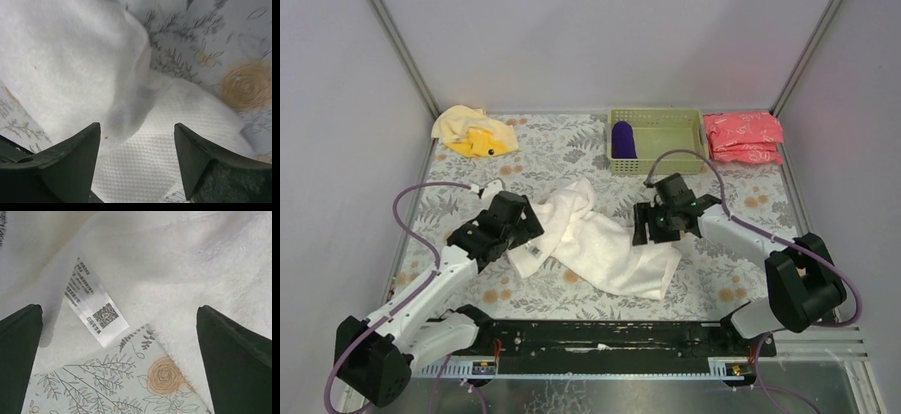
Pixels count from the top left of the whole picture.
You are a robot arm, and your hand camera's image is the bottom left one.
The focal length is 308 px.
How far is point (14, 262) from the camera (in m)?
0.186
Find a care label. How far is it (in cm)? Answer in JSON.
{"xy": [97, 307], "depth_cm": 19.9}
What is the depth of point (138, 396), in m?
0.285
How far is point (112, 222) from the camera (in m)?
0.187
